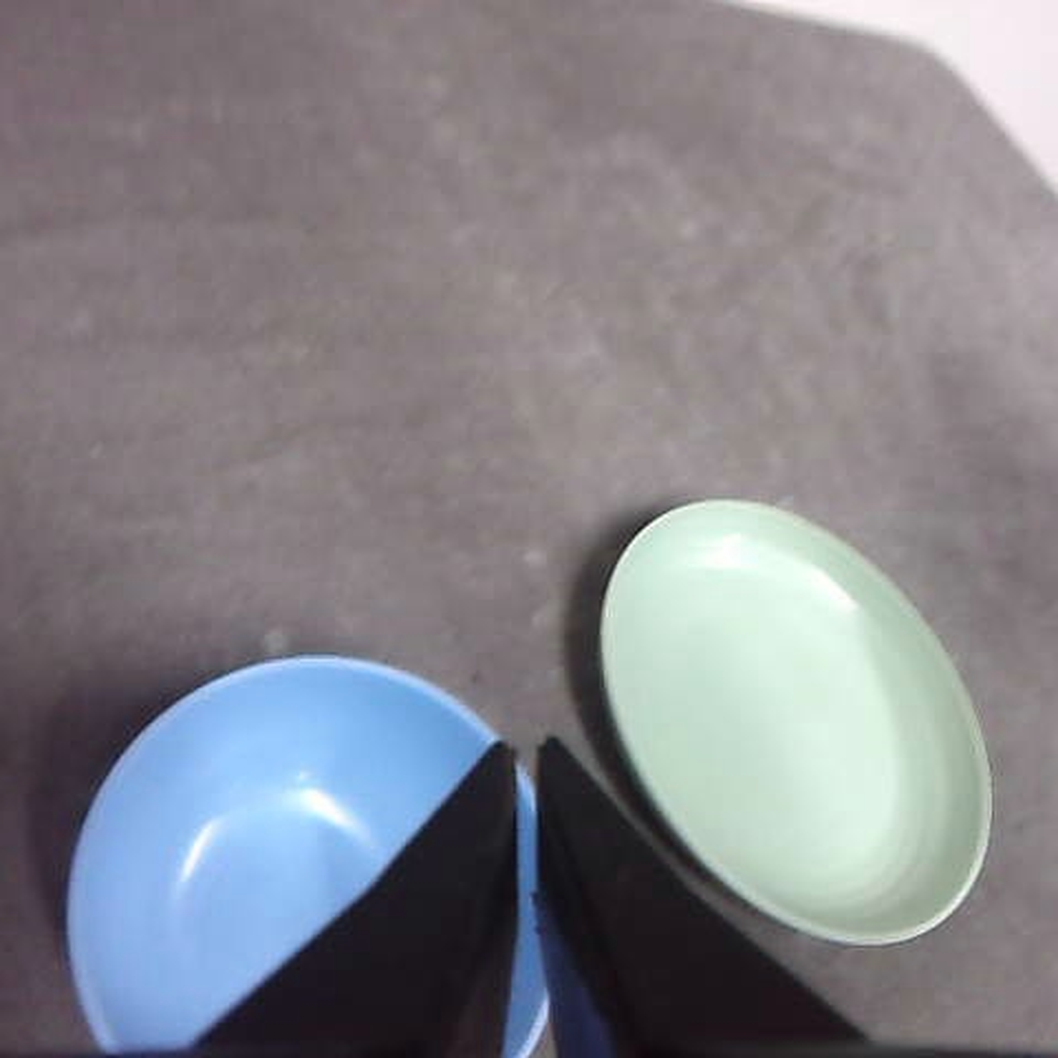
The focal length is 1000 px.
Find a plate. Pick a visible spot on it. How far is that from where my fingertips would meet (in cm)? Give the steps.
Where the fingertips would meet: pixel (535, 770), depth ≈ 12.3 cm
Plate: pixel (792, 715), depth ≈ 45.3 cm
Ahead = object depth − fingertip depth = 45.3 − 12.3 = 33.0 cm
Right of the fingertips ≈ 11.9 cm
Down from the fingertips ≈ 5.4 cm
Distance = √(ahead² + right² + down²) = √(33.0² + 11.9² + 5.4²) = 35.5 cm
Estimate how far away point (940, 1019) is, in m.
0.409
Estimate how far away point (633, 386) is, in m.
0.534
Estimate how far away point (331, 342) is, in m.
0.453
